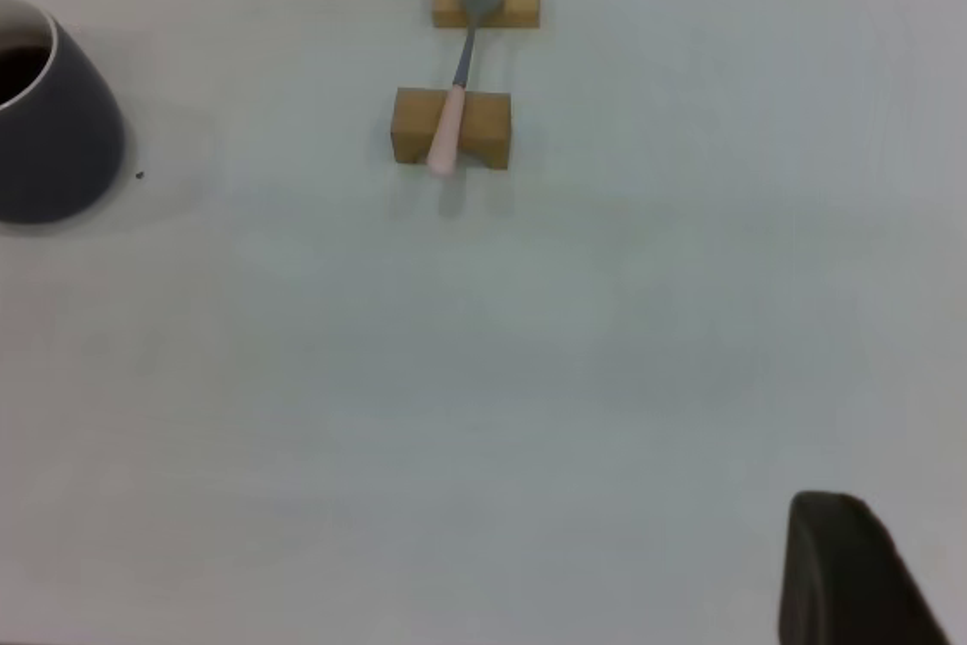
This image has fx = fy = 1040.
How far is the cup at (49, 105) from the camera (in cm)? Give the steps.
Physical size ≈ 10.6 cm
Edge pixels: (49, 16), (49, 222)
Size in the image = 222 - 16 = 206 px
Depth = focal length · physical size / size in the image = 1040 · 10.6 / 206 = 53.5 cm
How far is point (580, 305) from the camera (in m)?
0.53
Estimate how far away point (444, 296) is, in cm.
53.5
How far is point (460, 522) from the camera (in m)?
0.48
